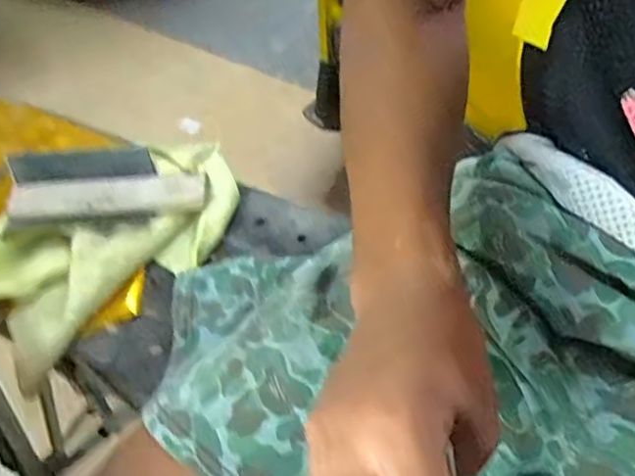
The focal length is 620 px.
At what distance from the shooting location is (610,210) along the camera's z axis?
365 mm

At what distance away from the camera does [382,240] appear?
1.031 feet

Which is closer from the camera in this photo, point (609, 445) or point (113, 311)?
point (609, 445)

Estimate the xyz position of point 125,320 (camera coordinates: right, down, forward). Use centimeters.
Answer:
(-17.6, 7.6, 57.7)

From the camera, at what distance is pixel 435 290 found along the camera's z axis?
0.28 m

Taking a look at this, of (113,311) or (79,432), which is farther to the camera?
(79,432)

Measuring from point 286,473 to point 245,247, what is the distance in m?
0.29

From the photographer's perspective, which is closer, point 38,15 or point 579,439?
point 579,439

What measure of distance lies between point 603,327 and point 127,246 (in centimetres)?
42.8

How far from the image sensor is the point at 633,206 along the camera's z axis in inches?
14.02

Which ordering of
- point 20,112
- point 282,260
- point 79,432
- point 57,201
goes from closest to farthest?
point 282,260, point 57,201, point 20,112, point 79,432

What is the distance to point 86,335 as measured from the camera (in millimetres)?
566

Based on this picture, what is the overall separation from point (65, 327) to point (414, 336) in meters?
0.41

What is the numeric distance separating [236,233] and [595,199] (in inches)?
14.43

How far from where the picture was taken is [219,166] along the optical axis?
643mm

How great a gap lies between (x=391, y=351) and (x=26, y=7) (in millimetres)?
2621

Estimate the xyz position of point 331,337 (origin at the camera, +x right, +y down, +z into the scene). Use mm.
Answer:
(9, 64, 400)

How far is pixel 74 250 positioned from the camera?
598 millimetres

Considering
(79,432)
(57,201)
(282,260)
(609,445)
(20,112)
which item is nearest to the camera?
(609,445)

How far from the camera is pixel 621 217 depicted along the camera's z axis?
0.36m

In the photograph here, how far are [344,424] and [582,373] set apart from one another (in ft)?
0.59

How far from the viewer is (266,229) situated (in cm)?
64.1

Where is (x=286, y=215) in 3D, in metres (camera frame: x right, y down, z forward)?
(-0.032, -0.023, 0.643)
